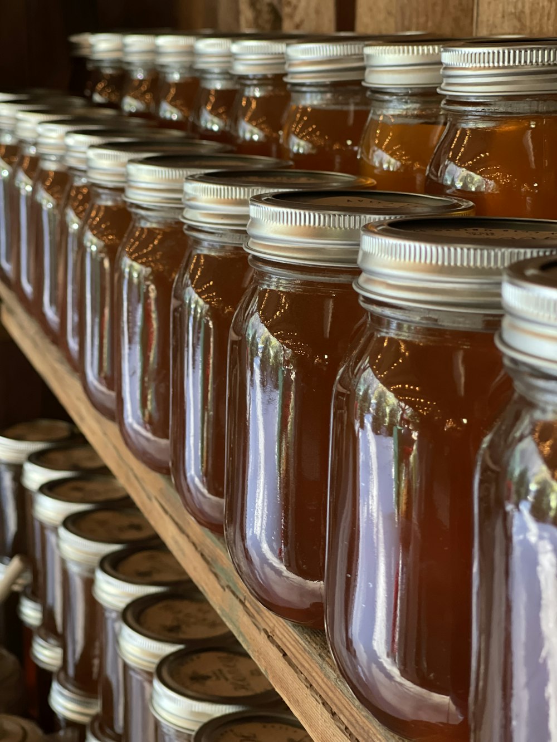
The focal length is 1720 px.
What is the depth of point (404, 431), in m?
0.45
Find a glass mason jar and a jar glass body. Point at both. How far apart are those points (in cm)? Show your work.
Glass mason jar: at (293, 387), depth ≈ 52.8 cm
Jar glass body: at (409, 511), depth ≈ 45.7 cm
Offset in the image plane ≈ 4.4 cm
Depth offset = 52.8 - 45.7 = 7.1 cm
Straight-line distance = sqrt(offset in the image plane^2 + depth offset^2) = sqrt(4.4^2 + 7.1^2) = 8.4 cm
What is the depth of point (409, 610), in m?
0.46
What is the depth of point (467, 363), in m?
0.45
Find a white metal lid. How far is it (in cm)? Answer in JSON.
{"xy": [332, 222], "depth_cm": 51.0}
